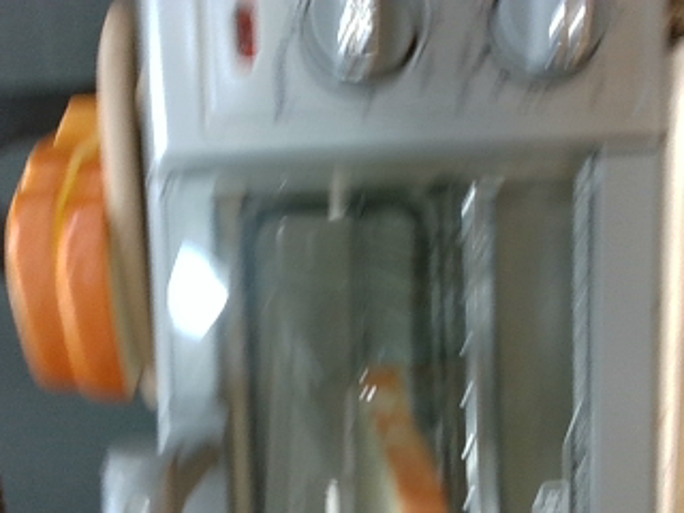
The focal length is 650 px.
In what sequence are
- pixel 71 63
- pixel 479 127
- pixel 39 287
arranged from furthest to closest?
pixel 71 63, pixel 39 287, pixel 479 127

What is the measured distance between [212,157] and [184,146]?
0.010 metres

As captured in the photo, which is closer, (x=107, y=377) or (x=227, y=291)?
(x=227, y=291)

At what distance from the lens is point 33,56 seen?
0.472 m

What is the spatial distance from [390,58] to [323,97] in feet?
0.083

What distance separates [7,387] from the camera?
0.605 metres

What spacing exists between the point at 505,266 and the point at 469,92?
0.228 feet

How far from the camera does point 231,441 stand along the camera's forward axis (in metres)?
0.250

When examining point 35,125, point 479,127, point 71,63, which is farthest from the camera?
point 71,63

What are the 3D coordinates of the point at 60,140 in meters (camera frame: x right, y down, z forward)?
(-0.143, -0.056, 0.322)

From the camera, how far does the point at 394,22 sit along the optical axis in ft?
0.684

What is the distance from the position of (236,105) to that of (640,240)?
0.486ft

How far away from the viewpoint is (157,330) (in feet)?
0.784

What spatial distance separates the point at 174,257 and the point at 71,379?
0.105 m

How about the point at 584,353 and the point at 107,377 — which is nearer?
the point at 584,353

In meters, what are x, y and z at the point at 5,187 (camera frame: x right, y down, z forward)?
(-0.218, -0.043, 0.412)

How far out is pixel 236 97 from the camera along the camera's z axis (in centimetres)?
22.0

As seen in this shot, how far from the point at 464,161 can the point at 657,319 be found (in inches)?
3.46

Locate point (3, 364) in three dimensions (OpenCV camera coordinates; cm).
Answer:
(-31.8, 9.9, 59.9)

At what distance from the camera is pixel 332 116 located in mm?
218

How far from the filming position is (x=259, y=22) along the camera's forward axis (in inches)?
8.53

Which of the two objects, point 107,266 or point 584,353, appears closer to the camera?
point 584,353

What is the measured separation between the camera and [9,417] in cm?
61.1
